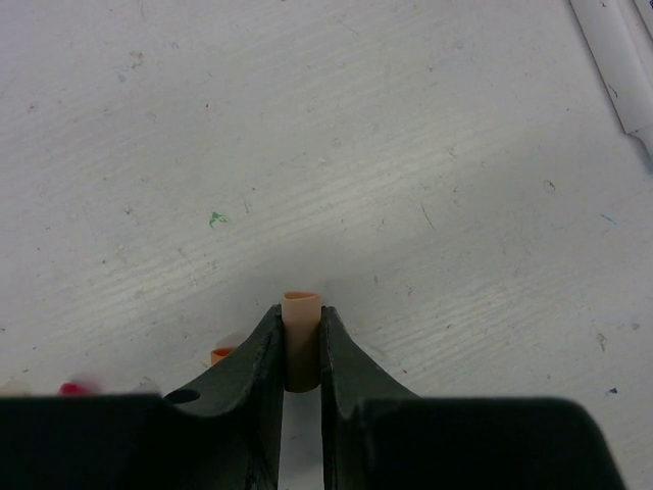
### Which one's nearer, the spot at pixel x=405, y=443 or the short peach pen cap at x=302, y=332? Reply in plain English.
Depth-wise, of the spot at pixel x=405, y=443 and the short peach pen cap at x=302, y=332, the nearer is the spot at pixel x=405, y=443.

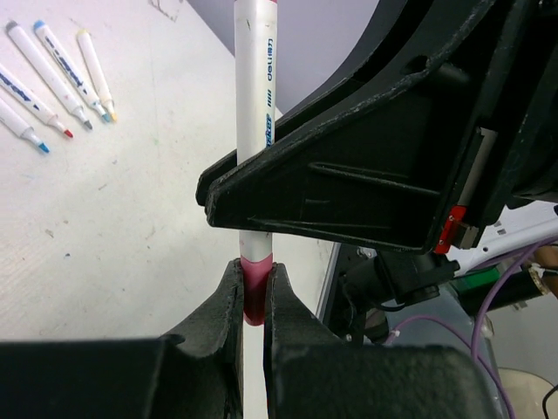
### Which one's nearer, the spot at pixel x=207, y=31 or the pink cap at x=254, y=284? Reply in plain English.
Depth-wise, of the spot at pixel x=207, y=31 and the pink cap at x=254, y=284, the nearer is the pink cap at x=254, y=284.

